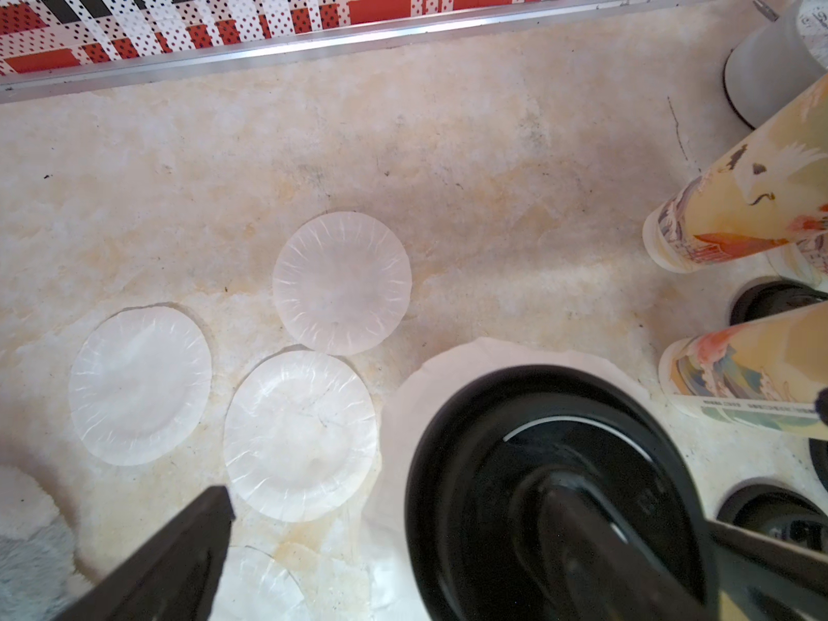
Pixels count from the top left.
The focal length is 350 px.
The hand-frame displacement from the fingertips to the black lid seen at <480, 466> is 0.028 meters to the right, 0.006 meters up and 0.006 meters forward.
